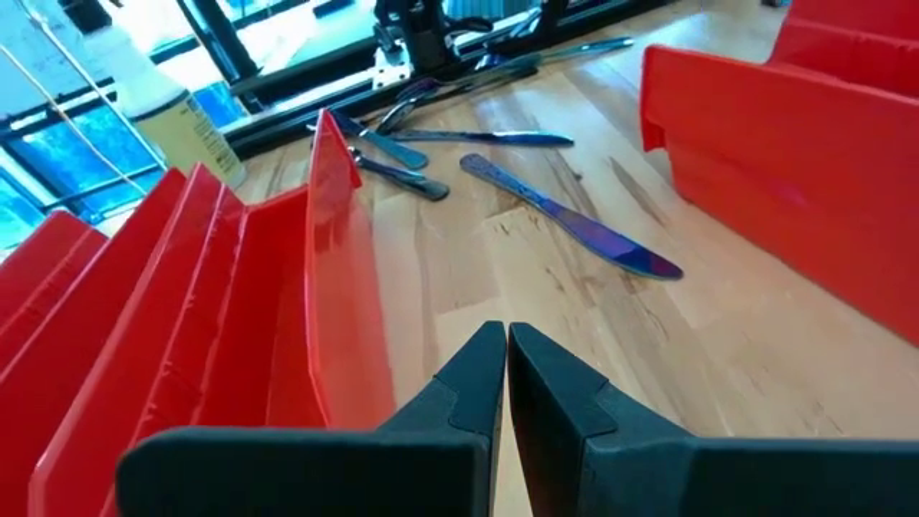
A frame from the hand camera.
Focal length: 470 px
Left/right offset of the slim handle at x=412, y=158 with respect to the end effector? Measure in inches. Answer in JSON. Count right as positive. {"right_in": -2.4}
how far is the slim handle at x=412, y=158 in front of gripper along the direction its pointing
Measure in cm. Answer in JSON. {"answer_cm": 37.1}
